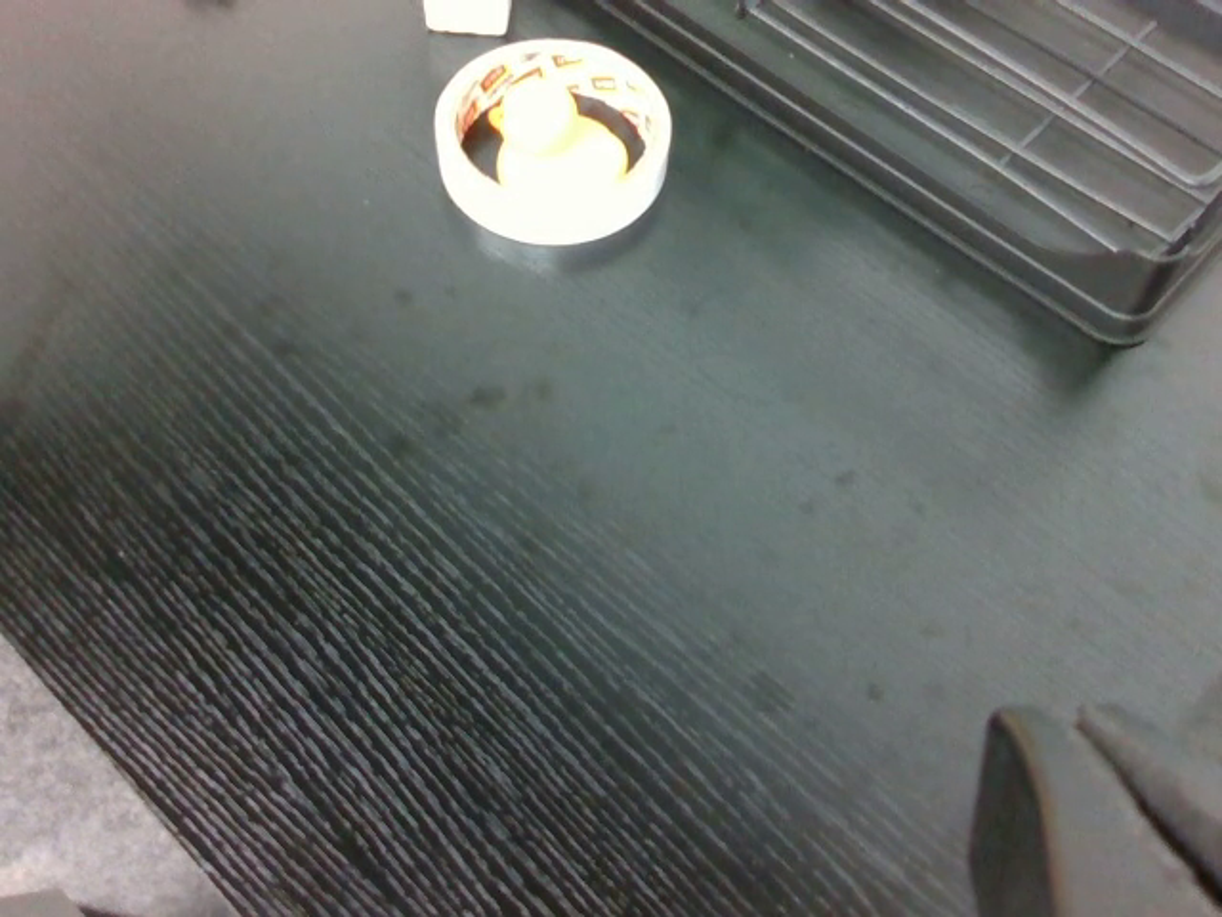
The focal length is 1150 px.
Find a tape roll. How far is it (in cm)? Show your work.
Position in the image: (600, 75)
Edges: (436, 143), (669, 143)
Size in pixels = 669 − 436 = 233 px
Actual size ≈ 8.9 cm
Distance = focal length × actual size ÷ size in pixels = 1150 × 8.9 ÷ 233 = 43.9 cm
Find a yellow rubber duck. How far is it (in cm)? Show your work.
Position in the image: (558, 151)
Edges: (553, 82), (565, 192)
Size in pixels = √((565 − 553)² + (192 − 82)²) = 111 px
Actual size ≈ 4.2 cm
Distance = focal length × actual size ÷ size in pixels = 1150 × 4.2 ÷ 111 = 43.5 cm
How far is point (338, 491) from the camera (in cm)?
39.2
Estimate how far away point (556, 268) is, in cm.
44.4
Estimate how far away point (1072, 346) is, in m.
0.443
